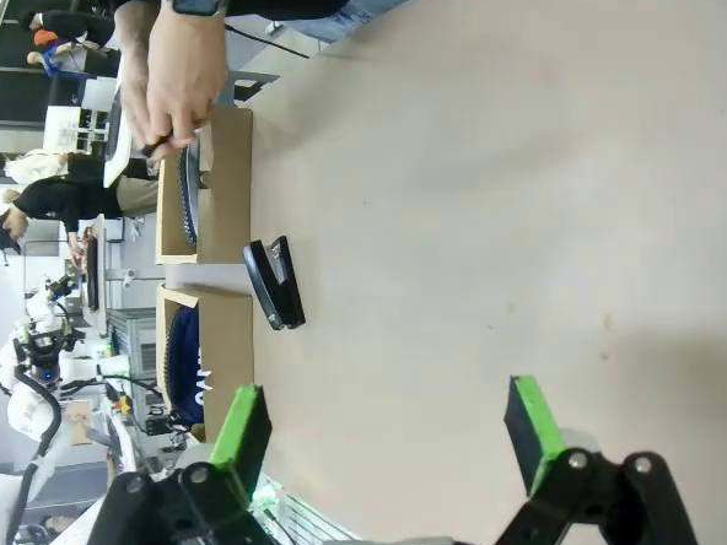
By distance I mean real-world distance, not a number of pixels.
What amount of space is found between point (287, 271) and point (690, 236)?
0.45 metres

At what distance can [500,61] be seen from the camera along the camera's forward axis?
0.33 metres

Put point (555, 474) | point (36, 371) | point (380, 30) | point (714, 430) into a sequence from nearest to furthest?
point (555, 474) → point (714, 430) → point (380, 30) → point (36, 371)

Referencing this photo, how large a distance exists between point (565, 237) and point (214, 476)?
278 millimetres

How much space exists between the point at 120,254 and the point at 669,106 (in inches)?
233.17

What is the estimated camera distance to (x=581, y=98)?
0.28m

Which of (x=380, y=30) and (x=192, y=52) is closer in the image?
(x=192, y=52)

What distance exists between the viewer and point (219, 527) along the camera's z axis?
8.1cm

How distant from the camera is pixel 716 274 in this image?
21.0 cm

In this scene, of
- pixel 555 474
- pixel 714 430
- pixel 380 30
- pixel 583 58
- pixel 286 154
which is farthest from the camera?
pixel 286 154

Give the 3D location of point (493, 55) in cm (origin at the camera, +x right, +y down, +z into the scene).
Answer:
(10.9, -18.3, 33.0)

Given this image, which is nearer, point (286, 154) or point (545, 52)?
point (545, 52)

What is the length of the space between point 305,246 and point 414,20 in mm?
292

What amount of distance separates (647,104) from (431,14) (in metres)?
0.23

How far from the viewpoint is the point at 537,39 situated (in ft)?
0.98

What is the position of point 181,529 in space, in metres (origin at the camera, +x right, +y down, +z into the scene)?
(-0.044, 0.062, 0.087)

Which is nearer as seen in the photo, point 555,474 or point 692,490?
point 555,474

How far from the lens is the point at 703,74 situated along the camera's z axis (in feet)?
0.67

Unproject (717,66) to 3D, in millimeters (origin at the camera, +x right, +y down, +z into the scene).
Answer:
(228, -132, 195)

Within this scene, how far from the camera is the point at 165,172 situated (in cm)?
73.4

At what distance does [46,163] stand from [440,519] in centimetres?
424.6

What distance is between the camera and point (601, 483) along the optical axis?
3.39 inches

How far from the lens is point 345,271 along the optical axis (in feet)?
1.57
